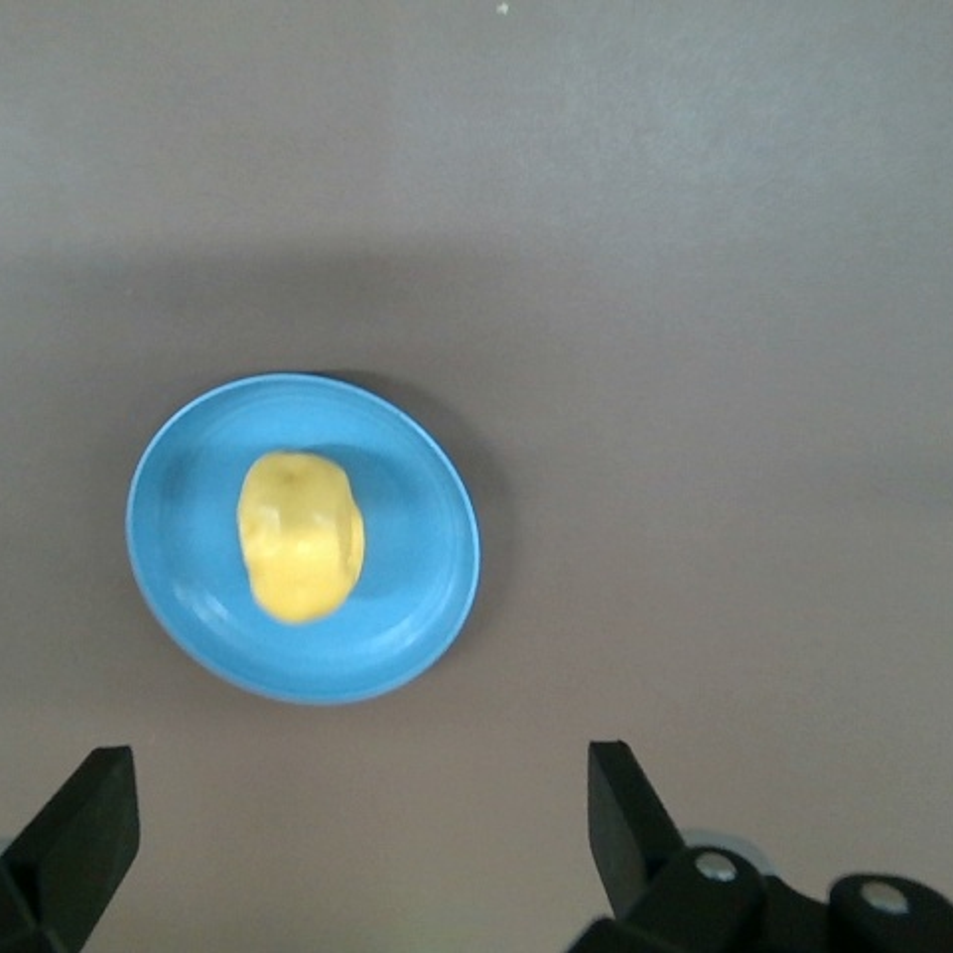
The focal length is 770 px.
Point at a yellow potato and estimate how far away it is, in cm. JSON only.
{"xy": [300, 539], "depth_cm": 39.3}
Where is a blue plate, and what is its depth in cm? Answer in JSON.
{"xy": [419, 576], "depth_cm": 43.8}
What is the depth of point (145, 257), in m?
0.404
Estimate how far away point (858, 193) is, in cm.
35.3
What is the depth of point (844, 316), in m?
0.371
